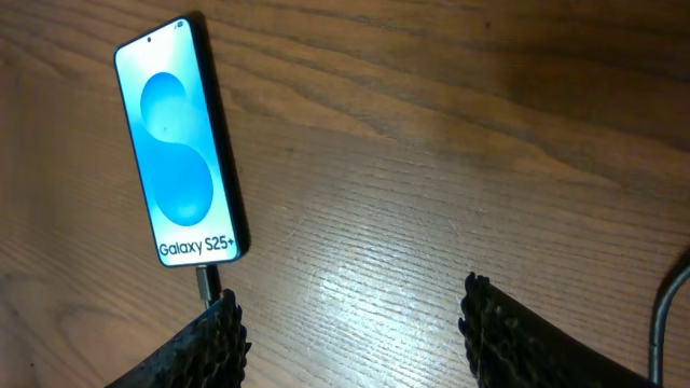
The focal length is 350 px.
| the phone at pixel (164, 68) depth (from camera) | 22 centimetres |
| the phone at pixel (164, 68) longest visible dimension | 15 centimetres |
